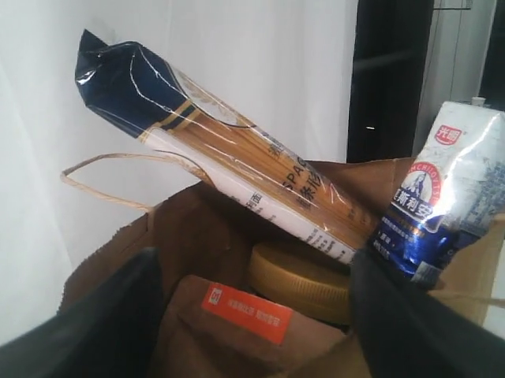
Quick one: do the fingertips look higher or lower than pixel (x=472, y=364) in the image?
In the image, the fingertips appear higher than pixel (x=472, y=364).
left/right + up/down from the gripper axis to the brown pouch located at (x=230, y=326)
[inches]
You'd move 0.5 in to the left and 2.9 in down.
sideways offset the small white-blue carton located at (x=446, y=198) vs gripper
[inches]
Maybe 3.9 in to the right.
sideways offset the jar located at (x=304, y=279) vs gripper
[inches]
Maybe 1.1 in to the right.
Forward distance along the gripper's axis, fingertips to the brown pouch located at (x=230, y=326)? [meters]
Looks like 0.060 m.
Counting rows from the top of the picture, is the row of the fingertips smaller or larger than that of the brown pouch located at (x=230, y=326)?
The row number is smaller for the fingertips.
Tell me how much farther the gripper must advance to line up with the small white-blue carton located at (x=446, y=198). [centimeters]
8.6 cm along the approach axis.
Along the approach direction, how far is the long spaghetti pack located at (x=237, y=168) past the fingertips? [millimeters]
103 mm along the approach axis.
